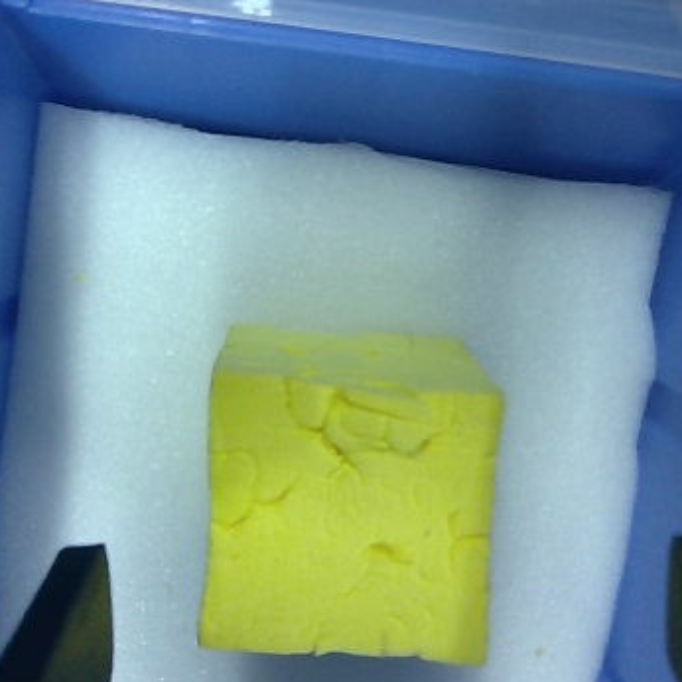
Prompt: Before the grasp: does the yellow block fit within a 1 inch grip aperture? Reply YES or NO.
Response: NO

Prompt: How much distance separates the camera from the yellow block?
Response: ~7.4 inches

